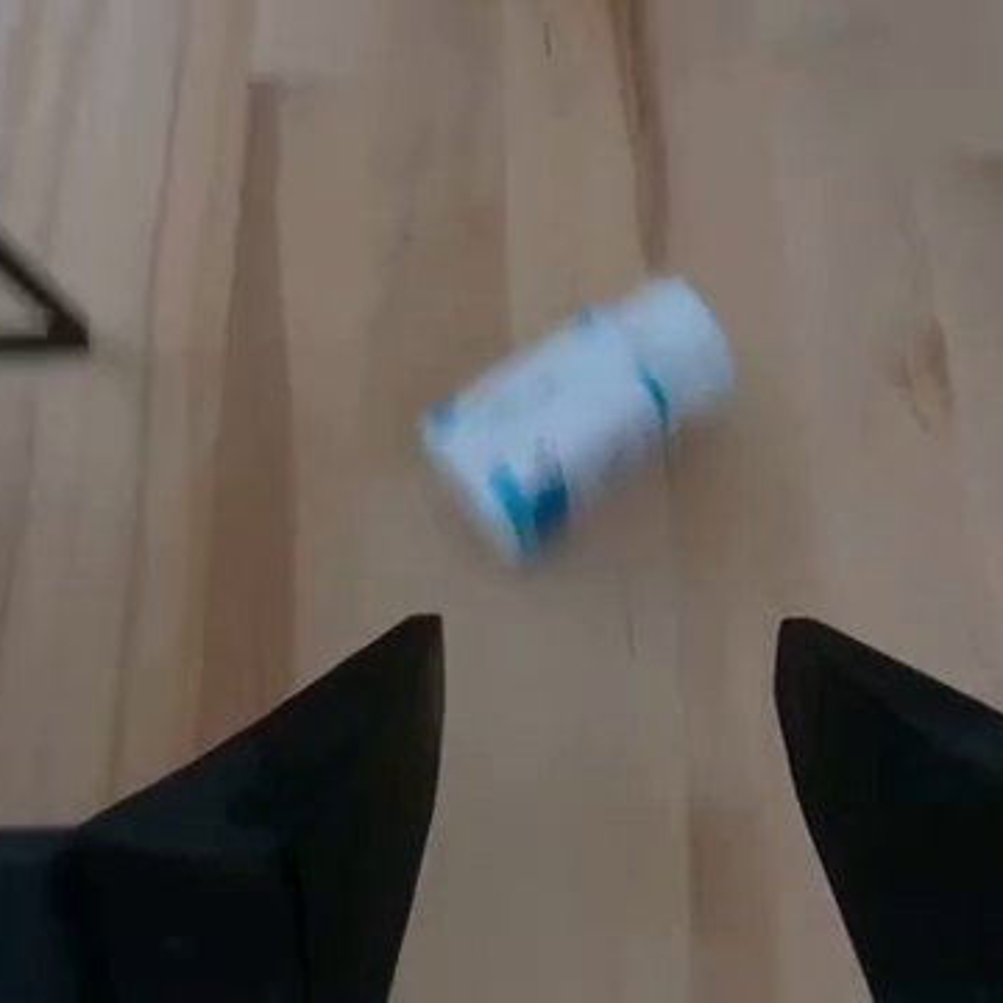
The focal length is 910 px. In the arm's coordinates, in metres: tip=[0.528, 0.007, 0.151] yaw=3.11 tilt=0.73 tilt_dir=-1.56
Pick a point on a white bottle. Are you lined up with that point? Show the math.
White bottle: at (541, 436)
Where the gripper would land if it went straight down: (608, 782)
Gap right in the picture ≈ -0.014 m
Gap up in the picture ≈ 0.079 m
Picture right, in the arm's axes = (cos(yaw), sin(yaw)) = (cos(3.11), sin(3.11)) = (-1.000, 0.032)
Picture up, in the arm's axes = (-sin(yaw), cos(yaw)) = (-0.032, -1.000)
Move = gap right × picture right + gap up × picture up = -0.014 × (-1.000, 0.032) + 0.079 × (-0.032, -1.000) = (0.011, -0.079) m
New position = tip + move = (0.528, 0.007) + (0.011, -0.079) = (0.539, -0.072) m
Length of the move = √(0.011² + (-0.079)²) = 0.080 m
Lined up (within 0.02 m)? 0.080 ≥ 0.02, so no
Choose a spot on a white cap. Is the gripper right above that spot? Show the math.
White cap: at (670, 324)
Where the gripper would land if it went straight down: (608, 782)
Gap right in the picture ≈ 0.019 m
Gap up in the picture ≈ 0.112 m
Picture right, in the arm's axes = (cos(yaw), sin(yaw)) = (cos(3.11), sin(3.11)) = (-1.000, 0.032)
Picture up, in the arm's axes = (-sin(yaw), cos(yaw)) = (-0.032, -1.000)
Move = gap right × picture right + gap up × picture up = 0.019 × (-1.000, 0.032) + 0.112 × (-0.032, -1.000) = (-0.023, -0.111) m
New position = tip + move = (0.528, 0.007) + (-0.023, -0.111) = (0.505, -0.104) m
Length of the move = √((-0.023)² + (-0.111)²) = 0.113 m
Lined up (within 0.02 m)? 0.113 ≥ 0.02, so no
